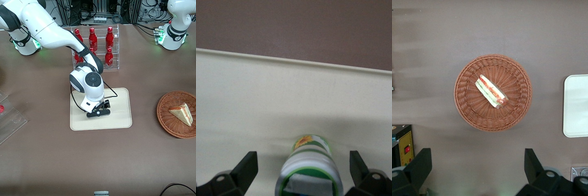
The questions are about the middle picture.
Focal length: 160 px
Relative to my fingers, the tray at (243,102) is on my left.
The tray at (243,102) lies at roughly 203 mm from the camera.
In the tool frame, the up-or-down offset from the tool line to the tray at (243,102) is 41 mm up.
